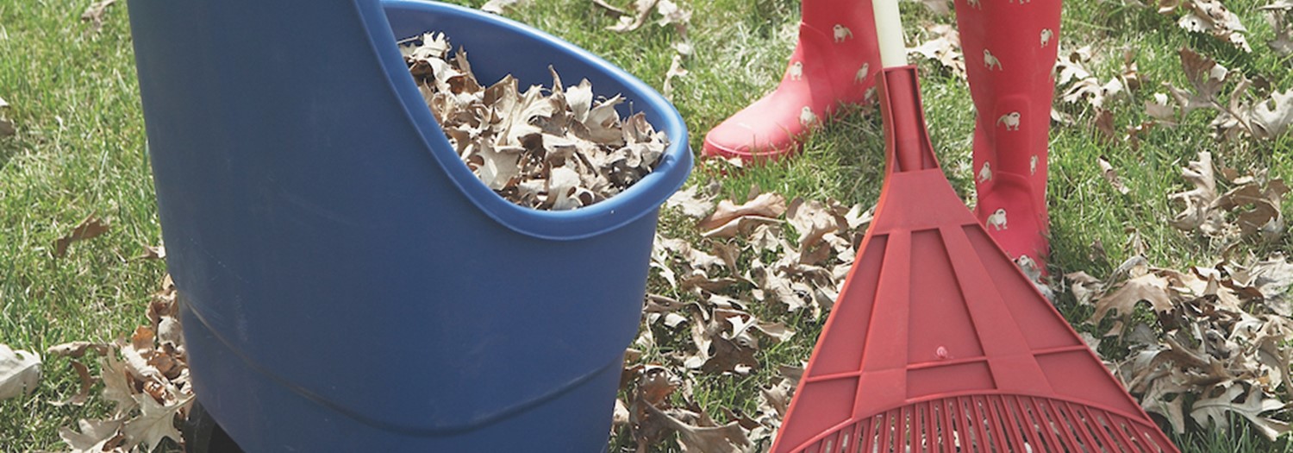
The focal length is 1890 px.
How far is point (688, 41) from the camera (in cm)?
324.4
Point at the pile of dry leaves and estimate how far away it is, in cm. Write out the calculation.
Pixel: (534, 132)
Edges: (400, 49), (643, 176)
Apparent size = sqrt((643 - 400)^2 + (176 - 49)^2) = 274 px
Physical size: about 30.8 cm
Depth = focal length * physical size / apparent size = 1890 * 30.8 / 274 = 212.5 cm
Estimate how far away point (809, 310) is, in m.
2.566
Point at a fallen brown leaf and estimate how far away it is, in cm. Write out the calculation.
Pixel: (745, 210)
Edges: (697, 225), (785, 201)
Apparent size = sqrt((785 - 697)^2 + (225 - 201)^2) = 91 px
Physical size: about 13.2 cm
Depth = focal length * physical size / apparent size = 1890 * 13.2 / 91 = 274.2 cm
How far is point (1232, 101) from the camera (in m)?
2.940
